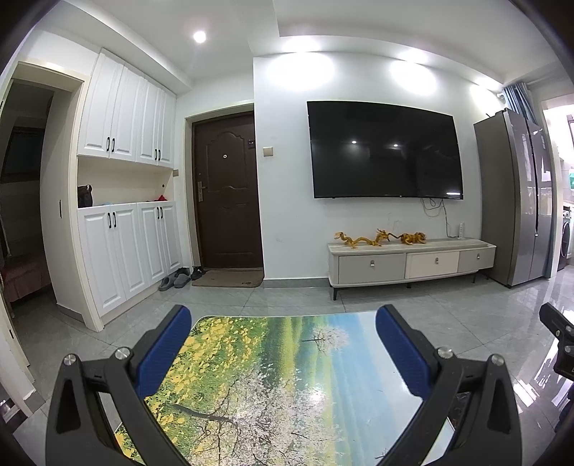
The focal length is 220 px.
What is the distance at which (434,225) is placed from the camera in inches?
70.93

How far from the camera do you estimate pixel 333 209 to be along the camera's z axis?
1.878m

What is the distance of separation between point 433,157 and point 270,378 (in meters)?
2.190

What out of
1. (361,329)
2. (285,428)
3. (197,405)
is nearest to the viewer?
(285,428)

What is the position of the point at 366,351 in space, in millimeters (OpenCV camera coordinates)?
(195, 259, 446)

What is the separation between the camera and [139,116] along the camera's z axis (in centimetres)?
159.4

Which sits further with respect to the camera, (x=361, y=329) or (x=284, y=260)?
(x=284, y=260)

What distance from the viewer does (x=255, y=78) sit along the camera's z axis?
1.738 m

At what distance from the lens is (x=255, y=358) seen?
461 millimetres

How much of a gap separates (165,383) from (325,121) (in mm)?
1990

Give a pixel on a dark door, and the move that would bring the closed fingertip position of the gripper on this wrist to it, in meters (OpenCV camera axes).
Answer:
[228,194], offset (-0.666, -0.617, 2.452)

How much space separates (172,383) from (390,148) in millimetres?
2103

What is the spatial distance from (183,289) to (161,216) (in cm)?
82.9

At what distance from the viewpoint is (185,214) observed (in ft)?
8.061

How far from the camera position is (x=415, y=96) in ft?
5.183

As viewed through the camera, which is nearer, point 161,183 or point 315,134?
point 315,134

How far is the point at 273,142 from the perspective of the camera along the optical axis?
6.050 ft

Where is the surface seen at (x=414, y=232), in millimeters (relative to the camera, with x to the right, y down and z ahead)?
(1247, -87, 1834)
